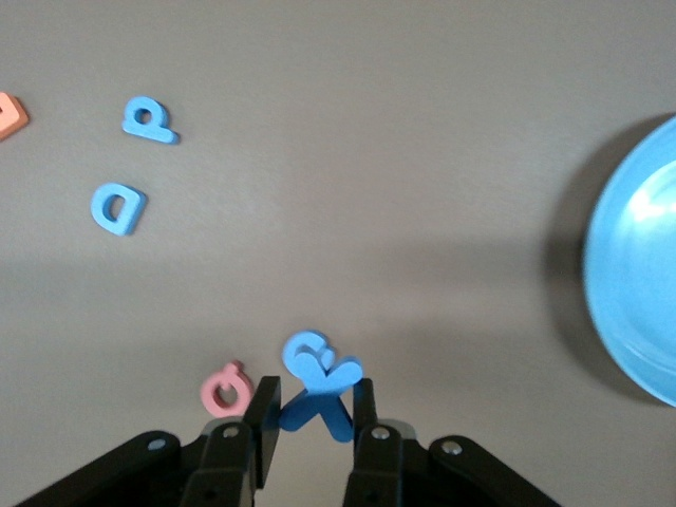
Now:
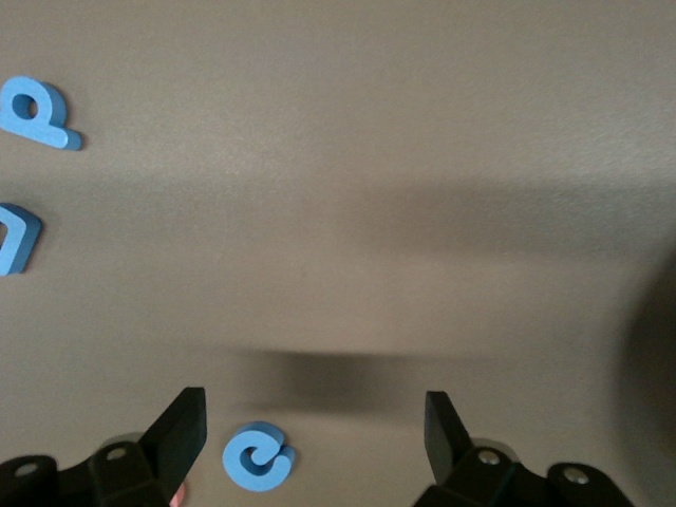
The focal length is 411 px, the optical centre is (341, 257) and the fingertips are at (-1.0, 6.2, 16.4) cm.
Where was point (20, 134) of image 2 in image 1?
[138, 134]
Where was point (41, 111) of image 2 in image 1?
[154, 118]
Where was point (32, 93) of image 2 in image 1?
[148, 107]
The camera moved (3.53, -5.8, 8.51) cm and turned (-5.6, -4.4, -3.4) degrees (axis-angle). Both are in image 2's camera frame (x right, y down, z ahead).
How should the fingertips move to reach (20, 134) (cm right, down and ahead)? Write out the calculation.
In image 1: (138, 134)
Lens distortion: small
Without the rotation = (138, 134) rotated by (5.6, 4.4, 3.4) degrees = (178, 83)
Disparity in x = 178 - 20 = 158 px
Pixels from centre = 178 - 341 = -163 px
Depth = (focal length * move right - pixels from centre * move ahead) / disparity = (411 * 3.53 - (-163) * 8.51) / 158 = (1450.83 - (-1387.13)) / 158 = 2837.96 / 158 = 18.0 cm
Right of the camera: about -14.2 cm
Down from the camera: about -5.5 cm
Offset = (right, down, depth) - fingertips = (-14.2, -5.5, 18.0) - (-1.0, 6.2, 16.4) = (-13.2, -11.7, 1.6) cm
Would closing now pinch that exact spot? no
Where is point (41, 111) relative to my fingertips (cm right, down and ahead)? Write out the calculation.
In image 1: (154, 118)
Lens distortion: small
Without the rotation = (154, 118) rotated by (5.6, 4.4, 3.4) degrees = (194, 67)
Disparity in x = 194 - 41 = 153 px
Pixels from centre = 194 - 341 = -147 px
Depth = (focal length * move right - pixels from centre * move ahead) / disparity = (411 * 3.53 - (-147) * 8.51) / 153 = (1450.83 - (-1250.97)) / 153 = 2701.8 / 153 = 17.7 cm
Right of the camera: about -13.1 cm
Down from the camera: about -6.4 cm
Offset = (right, down, depth) - fingertips = (-13.1, -6.4, 17.7) - (-1.0, 6.2, 16.4) = (-12.1, -12.6, 1.3) cm
Would closing now pinch that exact spot? no
